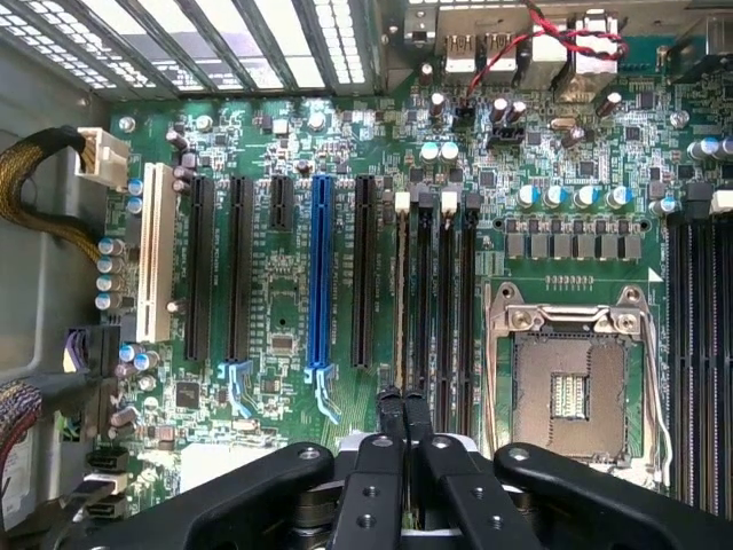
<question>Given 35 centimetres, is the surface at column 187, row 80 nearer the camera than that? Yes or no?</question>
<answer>Yes.</answer>
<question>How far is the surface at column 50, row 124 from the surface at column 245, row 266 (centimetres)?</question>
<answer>It's about 11 centimetres.</answer>
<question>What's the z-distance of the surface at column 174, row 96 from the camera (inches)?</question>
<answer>The depth is 9 inches.</answer>
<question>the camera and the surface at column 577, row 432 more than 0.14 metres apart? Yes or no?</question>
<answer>Yes.</answer>
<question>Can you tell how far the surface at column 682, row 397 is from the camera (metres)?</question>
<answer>Roughly 0.20 metres.</answer>
